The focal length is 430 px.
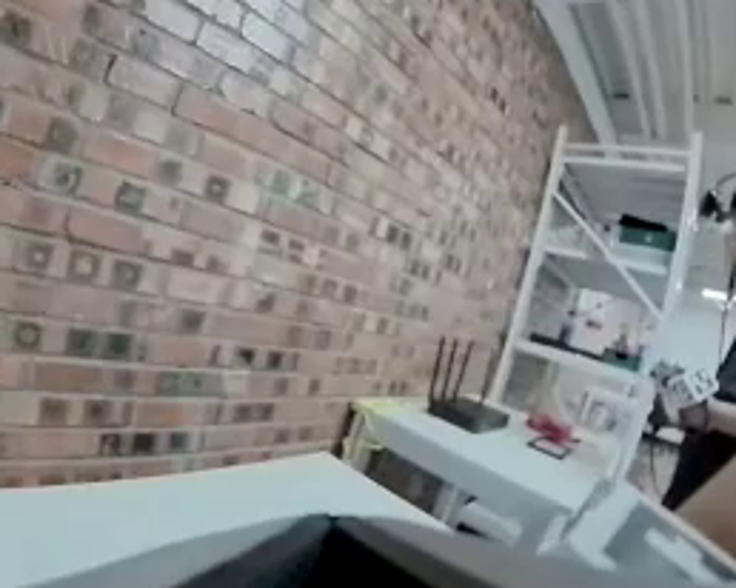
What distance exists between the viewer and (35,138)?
48.0 cm

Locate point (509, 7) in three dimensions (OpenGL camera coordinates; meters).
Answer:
(0.534, 1.033, -1.396)

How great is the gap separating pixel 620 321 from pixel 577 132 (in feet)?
3.306

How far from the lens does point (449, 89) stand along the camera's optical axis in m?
1.201

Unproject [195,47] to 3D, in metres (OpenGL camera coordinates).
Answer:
(-0.279, 0.422, -0.633)

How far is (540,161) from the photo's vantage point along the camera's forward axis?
181.3 cm

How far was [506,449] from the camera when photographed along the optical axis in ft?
3.586

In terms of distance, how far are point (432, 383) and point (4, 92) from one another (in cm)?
139.7

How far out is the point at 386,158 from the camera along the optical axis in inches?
41.54

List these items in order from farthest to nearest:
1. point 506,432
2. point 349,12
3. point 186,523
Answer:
point 506,432 → point 349,12 → point 186,523

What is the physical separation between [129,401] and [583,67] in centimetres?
237.4

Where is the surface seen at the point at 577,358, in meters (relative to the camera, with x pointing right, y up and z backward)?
(0.835, -0.248, -1.649)

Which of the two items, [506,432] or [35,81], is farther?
[506,432]

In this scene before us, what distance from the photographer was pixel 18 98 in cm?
44.9

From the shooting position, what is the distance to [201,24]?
62.9 centimetres

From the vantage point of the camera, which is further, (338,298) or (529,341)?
(529,341)

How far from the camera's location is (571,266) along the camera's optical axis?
6.373 feet

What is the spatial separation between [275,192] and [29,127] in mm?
455

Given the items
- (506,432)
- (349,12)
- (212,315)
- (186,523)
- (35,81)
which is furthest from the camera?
(506,432)

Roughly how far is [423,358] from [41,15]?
51.02 inches

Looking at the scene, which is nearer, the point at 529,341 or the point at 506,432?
the point at 506,432

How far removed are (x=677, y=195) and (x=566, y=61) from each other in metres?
0.786

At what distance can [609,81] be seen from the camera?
2509 millimetres
